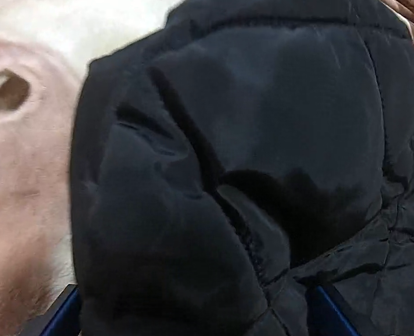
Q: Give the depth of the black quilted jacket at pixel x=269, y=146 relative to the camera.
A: 78 millimetres.
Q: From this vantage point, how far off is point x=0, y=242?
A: 98 millimetres.
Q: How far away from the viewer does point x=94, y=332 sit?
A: 69 millimetres.
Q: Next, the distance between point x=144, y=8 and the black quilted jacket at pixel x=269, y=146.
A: 182 millimetres.
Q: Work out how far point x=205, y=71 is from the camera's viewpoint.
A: 77 millimetres.
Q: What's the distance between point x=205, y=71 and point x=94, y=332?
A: 88 millimetres.
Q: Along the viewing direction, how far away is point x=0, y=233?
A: 99 millimetres.
